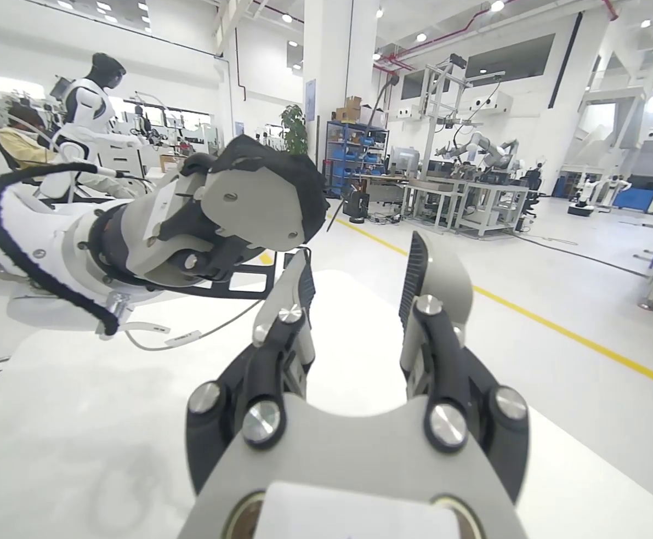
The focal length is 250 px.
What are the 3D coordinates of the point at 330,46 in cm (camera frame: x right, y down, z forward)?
(8.1, -396.7, 404.8)

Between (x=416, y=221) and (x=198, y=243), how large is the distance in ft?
14.227

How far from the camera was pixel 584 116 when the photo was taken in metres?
4.259

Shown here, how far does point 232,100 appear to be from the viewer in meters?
5.867

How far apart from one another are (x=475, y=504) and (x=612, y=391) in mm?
1892

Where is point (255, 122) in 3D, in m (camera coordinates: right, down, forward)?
(-1.739, -3.741, 6.124)

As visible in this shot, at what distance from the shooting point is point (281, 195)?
103 millimetres

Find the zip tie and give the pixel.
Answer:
(336, 214)

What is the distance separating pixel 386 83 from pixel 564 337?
6731 millimetres

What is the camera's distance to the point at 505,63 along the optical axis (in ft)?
15.074

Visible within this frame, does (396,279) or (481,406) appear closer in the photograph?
(481,406)

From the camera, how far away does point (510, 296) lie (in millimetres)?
1930

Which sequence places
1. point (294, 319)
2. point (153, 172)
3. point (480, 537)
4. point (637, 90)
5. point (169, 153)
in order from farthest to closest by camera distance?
point (637, 90)
point (169, 153)
point (153, 172)
point (294, 319)
point (480, 537)

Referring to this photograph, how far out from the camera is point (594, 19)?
347.7 cm

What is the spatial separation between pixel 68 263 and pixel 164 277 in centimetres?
6.2

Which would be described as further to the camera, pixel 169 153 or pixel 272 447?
pixel 169 153

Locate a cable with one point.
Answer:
(51, 285)

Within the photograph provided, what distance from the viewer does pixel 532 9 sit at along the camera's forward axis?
12.642 ft

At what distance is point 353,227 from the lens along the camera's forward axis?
138.81 inches
